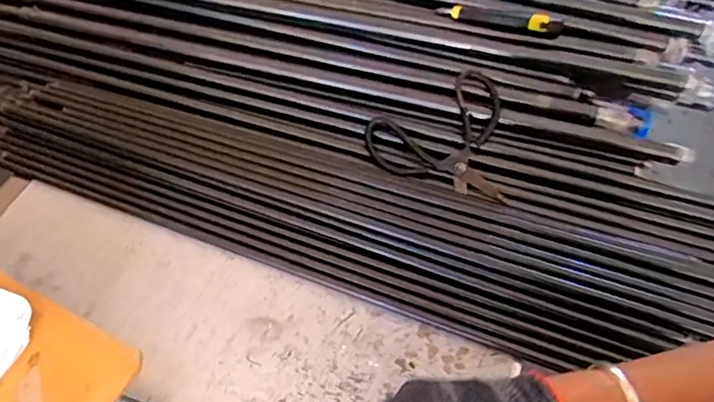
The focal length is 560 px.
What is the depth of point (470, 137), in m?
0.674
